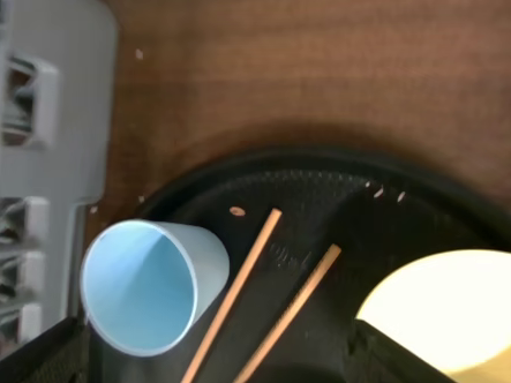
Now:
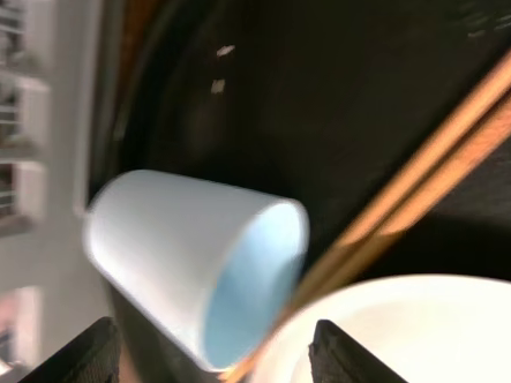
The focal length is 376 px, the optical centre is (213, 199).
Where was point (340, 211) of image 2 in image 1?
[233, 365]
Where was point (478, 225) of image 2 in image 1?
[304, 370]
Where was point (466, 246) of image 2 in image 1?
[300, 382]
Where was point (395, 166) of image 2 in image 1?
[257, 337]
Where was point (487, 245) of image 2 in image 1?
[310, 381]
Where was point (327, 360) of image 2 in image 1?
on the gripper
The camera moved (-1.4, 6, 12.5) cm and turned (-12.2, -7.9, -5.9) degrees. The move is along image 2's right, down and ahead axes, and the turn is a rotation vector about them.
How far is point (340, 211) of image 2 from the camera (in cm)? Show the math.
In image 1: (233, 365)
Lens distortion: small
Without the rotation = (233, 365) rotated by (12.2, 7.9, 5.9) degrees = (270, 282)
Disparity in y = 282 − 211 = 71 px
Pixels from centre = 282 − 199 = 83 px
Depth = (focal length × move down − pixels from centre × move ahead) / disparity = (376 × 6 − 83 × 12.5) / 71 = (2256 − 1037.5) / 71 = 1218.5 / 71 = 17.2 cm
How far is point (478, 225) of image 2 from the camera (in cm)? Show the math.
In image 1: (304, 370)
Lens distortion: small
Without the rotation = (304, 370) rotated by (12.2, 7.9, 5.9) degrees = (338, 296)
Disparity in x = 338 − 478 = -140 px
Pixels from centre = 338 − 213 = 125 px
Depth = (focal length × move right − pixels from centre × move ahead) / disparity = (376 × (-1.4) − 125 × 12.5) / (-140) = (-526.4 − 1562.5) / (-140) = -2088.9 / (-140) = 14.9 cm
